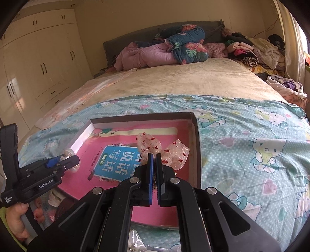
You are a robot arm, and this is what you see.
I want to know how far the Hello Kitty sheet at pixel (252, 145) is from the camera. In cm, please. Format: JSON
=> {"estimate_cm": 17}
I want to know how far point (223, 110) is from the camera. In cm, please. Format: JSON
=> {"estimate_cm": 28}
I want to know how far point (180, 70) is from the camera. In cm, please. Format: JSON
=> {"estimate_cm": 73}
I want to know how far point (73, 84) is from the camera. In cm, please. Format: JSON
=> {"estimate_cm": 200}
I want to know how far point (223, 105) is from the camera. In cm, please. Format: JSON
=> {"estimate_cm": 30}
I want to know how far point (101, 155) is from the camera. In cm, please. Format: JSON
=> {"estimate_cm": 25}
